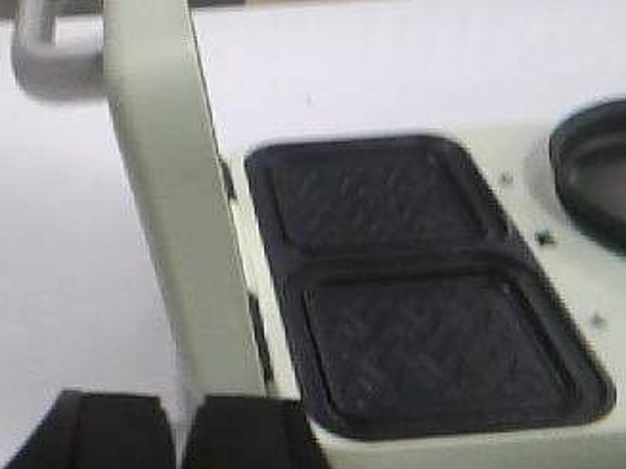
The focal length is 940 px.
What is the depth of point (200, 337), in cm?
35.0
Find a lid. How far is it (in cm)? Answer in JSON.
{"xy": [154, 75], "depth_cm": 29.1}
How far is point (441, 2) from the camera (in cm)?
90.9
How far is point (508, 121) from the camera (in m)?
0.721
